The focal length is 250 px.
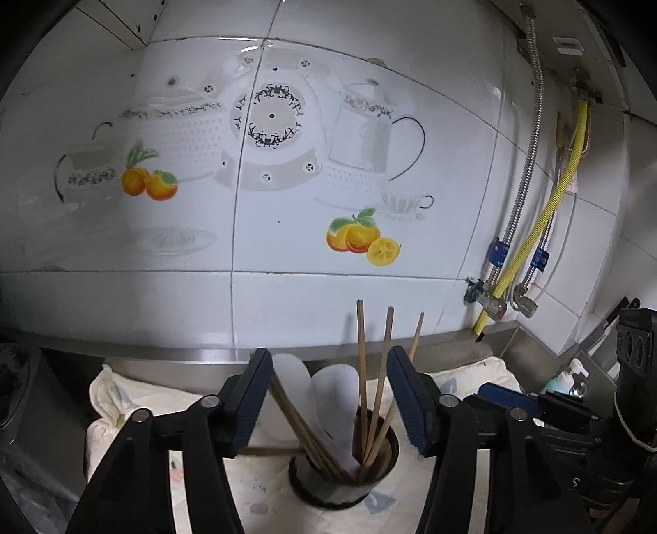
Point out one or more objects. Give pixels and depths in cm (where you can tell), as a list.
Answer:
- tiled wall (288, 296): 29.7 cm
- soap pump bottle (565, 380)

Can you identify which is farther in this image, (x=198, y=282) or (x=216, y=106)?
(x=198, y=282)

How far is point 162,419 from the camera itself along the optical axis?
67 millimetres

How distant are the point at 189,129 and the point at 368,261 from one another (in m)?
0.249

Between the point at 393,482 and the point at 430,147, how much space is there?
0.444m

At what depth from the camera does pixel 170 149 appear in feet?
0.580

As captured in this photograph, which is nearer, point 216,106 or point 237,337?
point 216,106

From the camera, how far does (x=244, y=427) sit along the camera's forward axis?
7.6 cm

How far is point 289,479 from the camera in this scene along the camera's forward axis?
24.9 cm

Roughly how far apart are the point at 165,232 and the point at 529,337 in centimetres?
73.9

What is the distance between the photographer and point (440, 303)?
1.282 ft

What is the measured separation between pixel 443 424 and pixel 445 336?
39.8 cm

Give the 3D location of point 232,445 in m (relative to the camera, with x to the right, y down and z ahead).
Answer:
(-0.031, 0.051, 0.065)

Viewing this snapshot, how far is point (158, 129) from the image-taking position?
0.162 metres

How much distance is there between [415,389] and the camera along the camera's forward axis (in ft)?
0.282

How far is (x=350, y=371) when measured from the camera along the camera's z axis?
26.3cm

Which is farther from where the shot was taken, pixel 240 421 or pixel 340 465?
pixel 340 465

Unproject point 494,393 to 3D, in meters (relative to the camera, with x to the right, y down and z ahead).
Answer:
(0.128, 0.083, 0.151)
